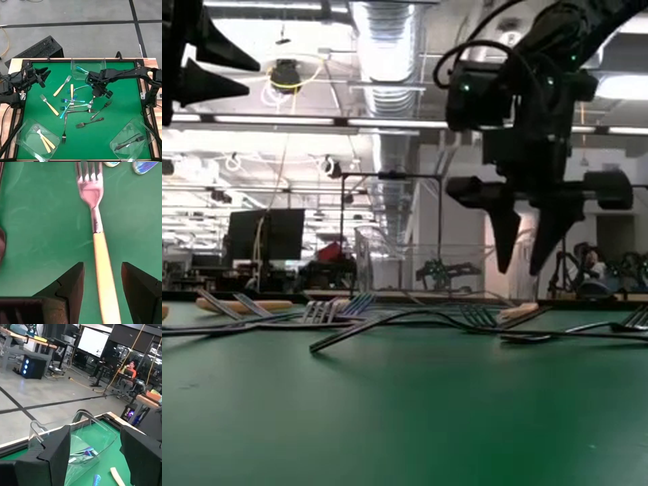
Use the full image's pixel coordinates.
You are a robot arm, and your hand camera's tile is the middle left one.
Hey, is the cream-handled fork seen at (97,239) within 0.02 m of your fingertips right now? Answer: Nope
